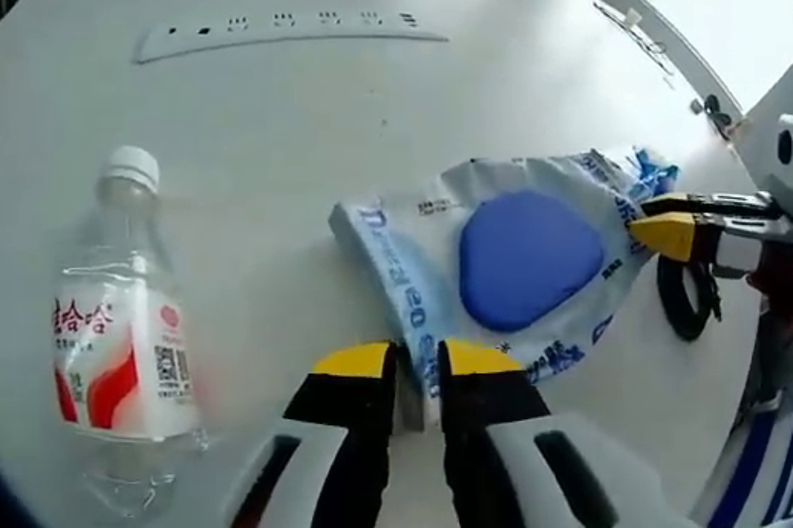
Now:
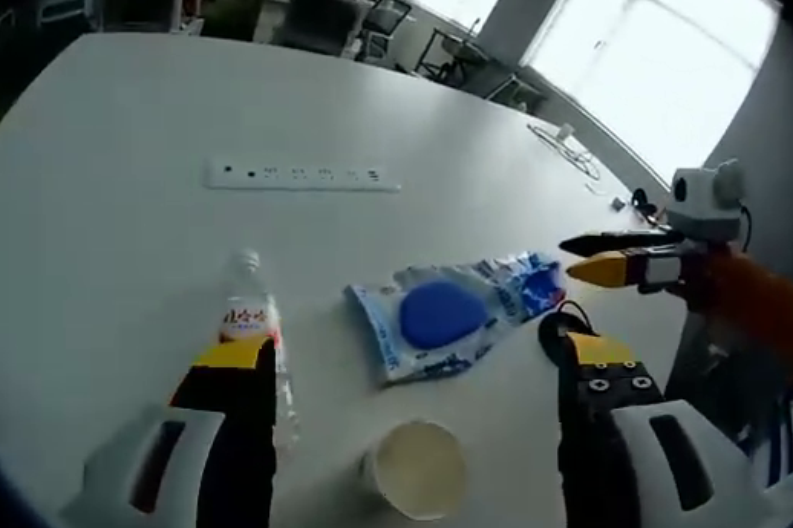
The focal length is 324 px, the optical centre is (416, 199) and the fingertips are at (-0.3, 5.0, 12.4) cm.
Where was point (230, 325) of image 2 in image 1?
[54, 338]
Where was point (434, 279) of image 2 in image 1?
[519, 184]
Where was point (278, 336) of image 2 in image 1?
[148, 343]
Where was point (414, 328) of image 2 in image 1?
[484, 291]
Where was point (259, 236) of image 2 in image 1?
[199, 117]
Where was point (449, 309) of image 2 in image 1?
[551, 245]
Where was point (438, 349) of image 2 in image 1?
[526, 332]
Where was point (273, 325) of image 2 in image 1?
[136, 329]
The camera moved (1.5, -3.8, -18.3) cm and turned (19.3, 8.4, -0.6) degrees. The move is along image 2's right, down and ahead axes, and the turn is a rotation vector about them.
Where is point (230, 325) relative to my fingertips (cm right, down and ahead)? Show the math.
In image 1: (54, 338)
Lens distortion: too large to triangulate
Depth by eye ≈ 19.5 cm
Right of the camera ≈ -13.6 cm
Down from the camera ≈ 9.2 cm
Offset = (right, down, depth) − fingertips = (-13.6, 9.2, 19.5) − (-0.3, 5.0, 12.4) = (-13.3, 4.2, 7.1) cm
Would closing now pinch that exact spot? no
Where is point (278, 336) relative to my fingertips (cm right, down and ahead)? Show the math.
In image 1: (148, 343)
Lens distortion: too large to triangulate
Depth by eye ≈ 21.3 cm
Right of the camera ≈ -10.5 cm
Down from the camera ≈ 10.4 cm
Offset = (right, down, depth) − fingertips = (-10.5, 10.4, 21.3) − (-0.3, 5.0, 12.4) = (-10.2, 5.4, 8.9) cm
Would closing now pinch that exact spot? no
